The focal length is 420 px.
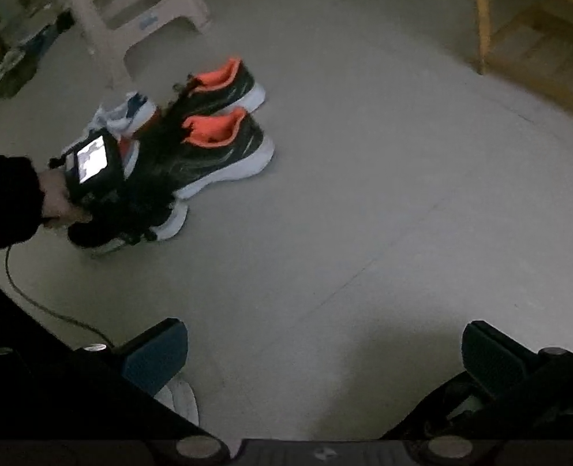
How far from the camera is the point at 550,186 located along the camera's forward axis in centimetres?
53.2

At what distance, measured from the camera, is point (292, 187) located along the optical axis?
2.239ft

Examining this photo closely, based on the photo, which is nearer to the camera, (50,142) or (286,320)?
(286,320)

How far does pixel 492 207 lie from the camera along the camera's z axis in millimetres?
548

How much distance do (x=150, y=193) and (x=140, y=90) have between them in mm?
464

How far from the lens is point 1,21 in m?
2.060

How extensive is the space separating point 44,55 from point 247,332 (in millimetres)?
1780

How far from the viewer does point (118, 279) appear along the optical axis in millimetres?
699

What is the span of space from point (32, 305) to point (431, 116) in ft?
2.695

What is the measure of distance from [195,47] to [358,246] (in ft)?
2.596

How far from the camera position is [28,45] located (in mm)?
1730

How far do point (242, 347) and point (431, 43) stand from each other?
26.80 inches

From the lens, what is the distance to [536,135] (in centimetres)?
58.5

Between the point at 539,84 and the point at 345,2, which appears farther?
the point at 345,2

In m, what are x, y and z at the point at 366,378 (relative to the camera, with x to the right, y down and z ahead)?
(0.092, 0.172, 0.484)

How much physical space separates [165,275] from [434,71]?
1.969 ft

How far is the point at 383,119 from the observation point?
70.4 centimetres

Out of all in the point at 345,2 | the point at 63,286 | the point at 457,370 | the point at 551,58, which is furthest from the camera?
the point at 345,2

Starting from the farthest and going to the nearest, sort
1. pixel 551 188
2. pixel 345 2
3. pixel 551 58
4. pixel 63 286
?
1. pixel 345 2
2. pixel 63 286
3. pixel 551 58
4. pixel 551 188

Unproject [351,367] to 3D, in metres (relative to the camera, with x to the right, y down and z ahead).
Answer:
(0.076, 0.162, 0.497)

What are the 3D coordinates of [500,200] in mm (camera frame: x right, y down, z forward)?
(297, -45, 550)

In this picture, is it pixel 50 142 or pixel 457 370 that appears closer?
pixel 457 370

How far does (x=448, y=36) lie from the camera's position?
2.573ft
